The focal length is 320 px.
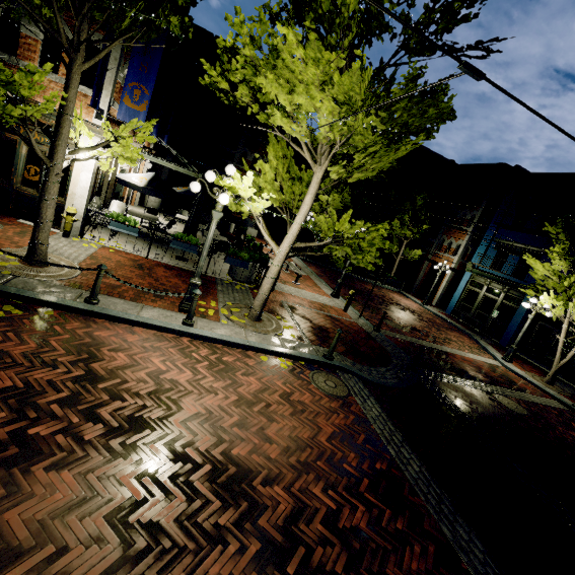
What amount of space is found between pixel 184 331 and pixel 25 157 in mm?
7729

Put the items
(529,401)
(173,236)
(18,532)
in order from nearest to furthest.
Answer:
(18,532) < (173,236) < (529,401)

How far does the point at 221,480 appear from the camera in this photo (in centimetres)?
418

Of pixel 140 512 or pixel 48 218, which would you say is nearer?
pixel 140 512

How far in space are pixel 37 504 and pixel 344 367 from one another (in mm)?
6568

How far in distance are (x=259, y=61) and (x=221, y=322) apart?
577cm

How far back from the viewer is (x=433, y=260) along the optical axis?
28384mm

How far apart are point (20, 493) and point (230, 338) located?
184 inches

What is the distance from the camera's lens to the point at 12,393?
4245 mm

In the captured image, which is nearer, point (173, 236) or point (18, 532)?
point (18, 532)

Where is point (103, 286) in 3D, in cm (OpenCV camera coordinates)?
(-442, -3, 783)

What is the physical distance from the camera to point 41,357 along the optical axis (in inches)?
198

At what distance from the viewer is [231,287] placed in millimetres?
11355

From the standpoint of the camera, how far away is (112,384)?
199 inches

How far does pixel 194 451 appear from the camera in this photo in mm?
4436

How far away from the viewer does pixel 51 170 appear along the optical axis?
7.02 meters

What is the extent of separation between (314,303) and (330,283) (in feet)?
21.3

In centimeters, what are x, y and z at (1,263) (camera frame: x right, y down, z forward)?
(-610, -52, 694)

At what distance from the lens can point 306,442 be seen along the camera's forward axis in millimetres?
5441

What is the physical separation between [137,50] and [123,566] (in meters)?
11.6

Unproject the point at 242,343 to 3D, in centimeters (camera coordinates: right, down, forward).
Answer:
(-105, 130, 763)

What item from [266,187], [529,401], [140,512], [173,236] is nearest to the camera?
[140,512]

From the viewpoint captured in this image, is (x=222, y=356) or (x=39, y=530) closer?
(x=39, y=530)
